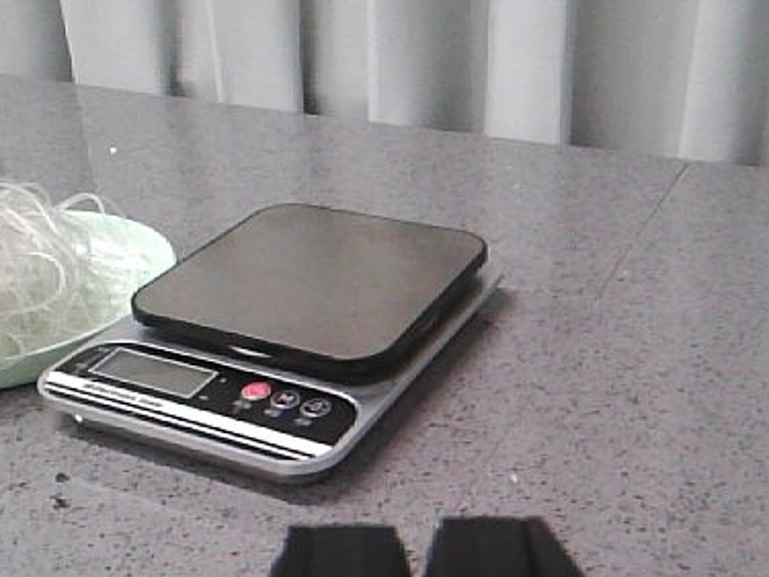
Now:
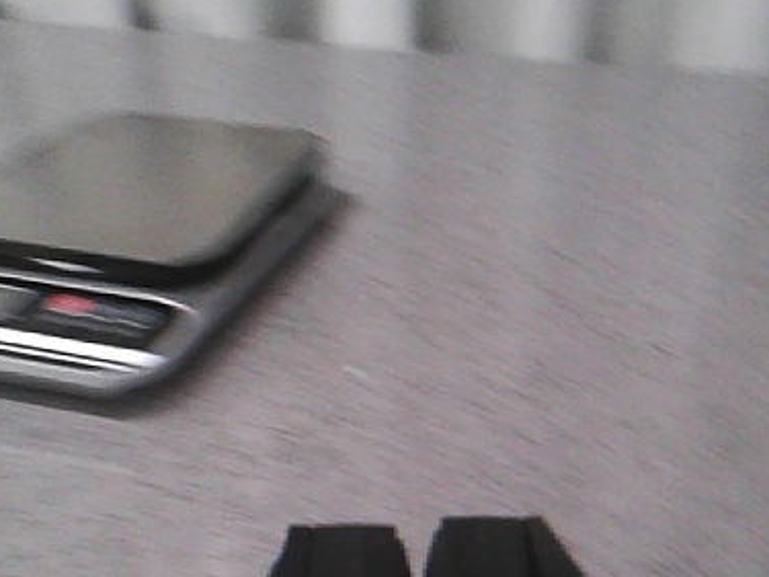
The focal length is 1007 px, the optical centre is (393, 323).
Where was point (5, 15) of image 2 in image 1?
[187, 94]
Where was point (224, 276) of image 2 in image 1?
[394, 373]
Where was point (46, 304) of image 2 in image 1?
[234, 389]
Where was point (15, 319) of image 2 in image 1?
[207, 401]
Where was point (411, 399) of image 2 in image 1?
[567, 510]
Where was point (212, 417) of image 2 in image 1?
[379, 511]
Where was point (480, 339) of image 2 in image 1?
[636, 454]
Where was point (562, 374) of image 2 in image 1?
[718, 498]
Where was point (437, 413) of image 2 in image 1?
[593, 527]
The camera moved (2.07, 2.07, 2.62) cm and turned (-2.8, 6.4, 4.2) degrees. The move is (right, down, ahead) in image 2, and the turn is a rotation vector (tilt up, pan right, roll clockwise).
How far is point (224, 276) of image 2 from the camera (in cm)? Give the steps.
In image 1: (394, 373)
Lens distortion: small
Corrected for the turn = (394, 373) rotated by (2.8, -6.4, -4.2) degrees = (283, 328)
Shift in x = 283 - 224 = 59 px
Pixels from centre = 283 - 393 = -110 px
Depth = (focal length · move right - pixels from centre · move ahead) / shift = (1007 · 2.07 - (-110) · 2.62) / 59 = (2084.49 - (-288.2)) / 59 = 2372.69 / 59 = 40.2 cm
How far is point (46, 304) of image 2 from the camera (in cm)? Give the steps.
In image 1: (234, 389)
Lens distortion: small
Corrected for the turn = (234, 389) rotated by (2.8, -6.4, -4.2) degrees = (120, 357)
Shift in x = 120 - 46 = 74 px
Pixels from centre = 120 - 393 = -273 px
Depth = (focal length · move right - pixels from centre · move ahead) / shift = (1007 · 2.07 - (-273) · 2.62) / 74 = (2084.49 - (-715.26)) / 74 = 2799.75 / 74 = 37.8 cm
